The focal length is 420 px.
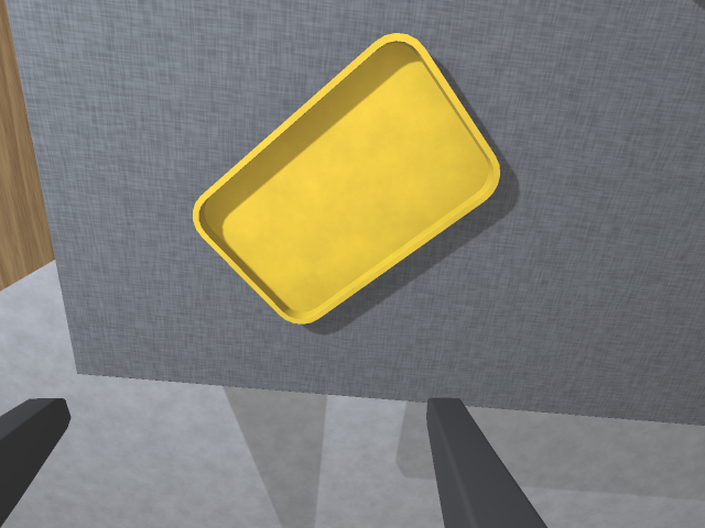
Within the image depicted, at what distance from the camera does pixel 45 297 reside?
1235 mm

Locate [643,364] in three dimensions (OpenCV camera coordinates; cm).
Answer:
(32.4, 11.2, 46.6)

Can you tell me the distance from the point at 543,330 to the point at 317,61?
350 mm

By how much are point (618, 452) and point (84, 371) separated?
5.479 feet

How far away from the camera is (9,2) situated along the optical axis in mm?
333

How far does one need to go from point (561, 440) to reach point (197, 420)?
1.245 m

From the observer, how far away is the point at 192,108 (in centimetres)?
36.3

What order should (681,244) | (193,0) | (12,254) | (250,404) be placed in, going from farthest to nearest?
(250,404), (12,254), (681,244), (193,0)

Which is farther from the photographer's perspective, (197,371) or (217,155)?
(197,371)

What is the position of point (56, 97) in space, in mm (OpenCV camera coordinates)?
(-255, -144, 360)

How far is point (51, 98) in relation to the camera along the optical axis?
0.361 metres

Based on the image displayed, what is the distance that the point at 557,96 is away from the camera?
0.358 metres

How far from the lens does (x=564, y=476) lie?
4.955 ft

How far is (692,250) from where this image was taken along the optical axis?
1.353 feet

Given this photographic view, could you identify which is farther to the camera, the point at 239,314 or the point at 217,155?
the point at 239,314

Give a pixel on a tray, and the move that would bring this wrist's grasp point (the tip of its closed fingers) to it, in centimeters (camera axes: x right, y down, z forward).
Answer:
(349,183), offset (2.1, -10.7, 29.1)

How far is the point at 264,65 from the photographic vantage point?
0.350m

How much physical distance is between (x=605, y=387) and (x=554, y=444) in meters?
1.162
